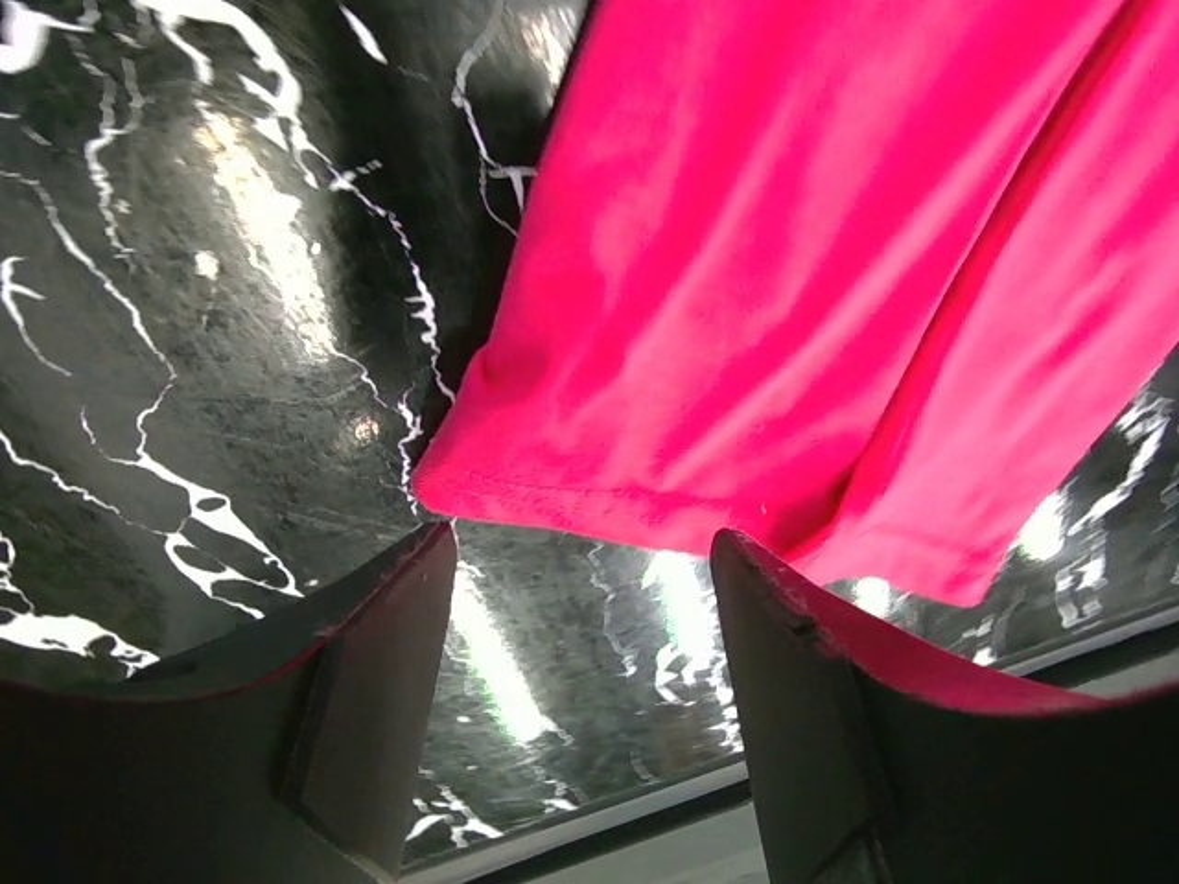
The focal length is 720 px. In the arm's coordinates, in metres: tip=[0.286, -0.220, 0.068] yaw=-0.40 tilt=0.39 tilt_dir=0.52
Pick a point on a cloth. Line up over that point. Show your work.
Cloth: pixel (844, 271)
Spot straight below the gripper: (542, 431)
Offset right in the image ≈ 0.077 m
Offset up in the image ≈ 0.038 m
Image right, in the arm's axes = (cos(yaw), sin(yaw)) = (cos(-0.40), sin(-0.40)) = (0.921, -0.389)
Image up, in the arm's axes = (-sin(yaw), cos(yaw)) = (0.389, 0.921)
Move = offset right * image right + offset up * image up = 0.077 * (0.921, -0.389) + 0.038 * (0.389, 0.921) = (0.086, 0.005) m
Target = tip + move = (0.286, -0.220) + (0.086, 0.005) = (0.372, -0.215) m
Length of the move = sqrt(0.086^2 + 0.005^2) = 0.086 m
Lined up before moving (within 0.02 m)? 0.086 >= 0.02, so no
